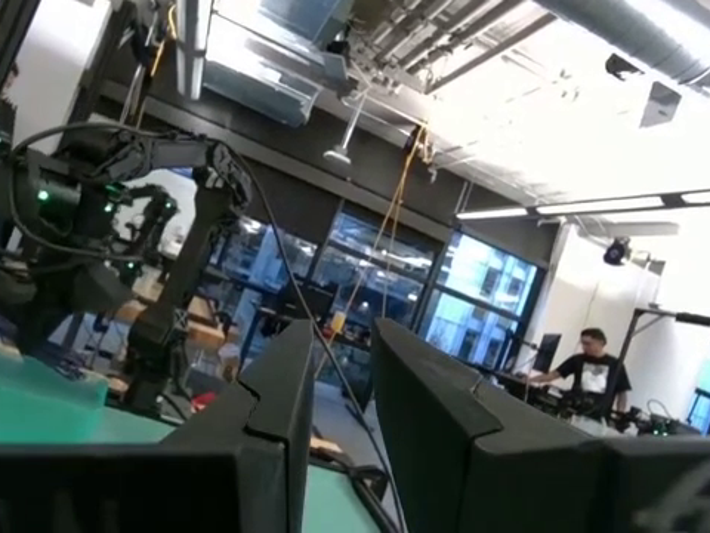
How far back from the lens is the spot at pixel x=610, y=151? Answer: About 394 centimeters from the camera.
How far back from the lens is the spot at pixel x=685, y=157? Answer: About 364 centimeters from the camera.
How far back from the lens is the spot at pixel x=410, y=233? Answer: About 497 centimeters from the camera.
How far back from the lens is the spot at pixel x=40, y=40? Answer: About 318 centimeters from the camera.
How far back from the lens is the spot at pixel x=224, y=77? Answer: About 433 centimeters from the camera.
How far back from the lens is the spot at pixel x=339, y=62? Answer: About 371 centimeters from the camera.
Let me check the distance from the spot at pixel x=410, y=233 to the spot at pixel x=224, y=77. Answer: I'd say 234 centimeters.
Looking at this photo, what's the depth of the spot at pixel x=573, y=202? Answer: The spot at pixel x=573, y=202 sits about 454 centimeters away.
